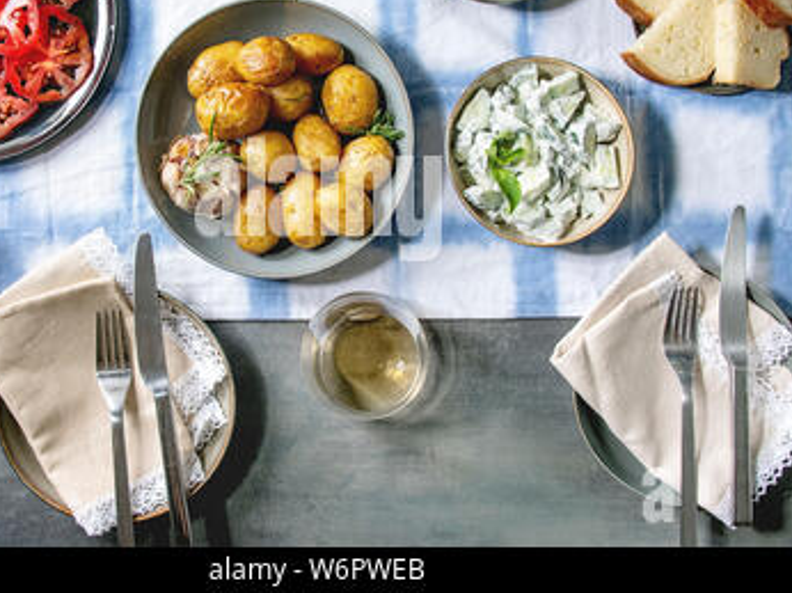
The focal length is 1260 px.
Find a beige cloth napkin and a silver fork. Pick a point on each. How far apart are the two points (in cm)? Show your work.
Beige cloth napkin: at (67, 385), depth ≈ 91.9 cm
Silver fork: at (685, 372), depth ≈ 89.1 cm
Difference across the image ≈ 44.2 cm
Depth difference = 91.9 - 89.1 = 2.8 cm
Distance = sqrt(difference across the image^2 + depth difference^2) = sqrt(44.2^2 + 2.8^2) = 44.3 cm
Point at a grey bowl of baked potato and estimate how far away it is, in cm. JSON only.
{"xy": [266, 117], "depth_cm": 89.8}
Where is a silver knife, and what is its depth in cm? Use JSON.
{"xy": [738, 362], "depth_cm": 88.2}
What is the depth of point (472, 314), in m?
0.930
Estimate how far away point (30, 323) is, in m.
0.913
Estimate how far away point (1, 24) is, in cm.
92.0
